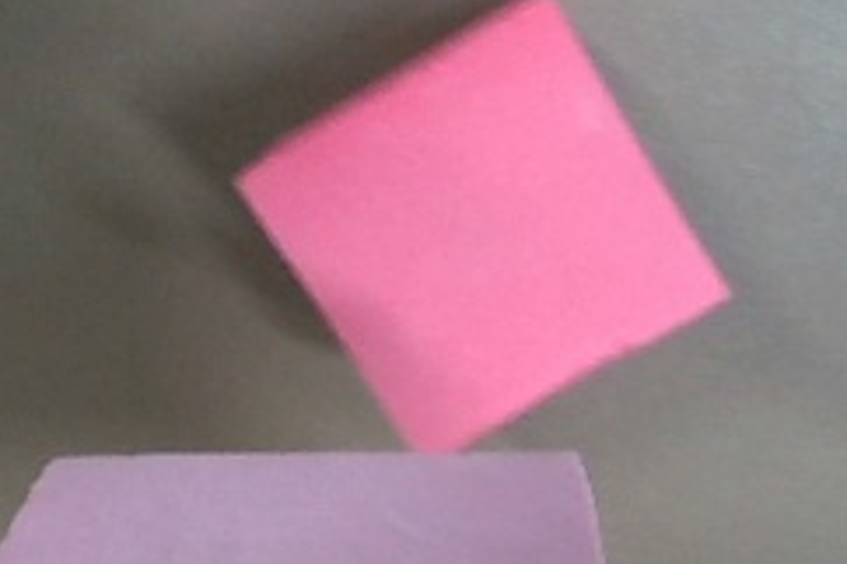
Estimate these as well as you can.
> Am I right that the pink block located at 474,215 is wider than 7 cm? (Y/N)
N
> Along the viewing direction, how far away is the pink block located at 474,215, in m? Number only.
0.220
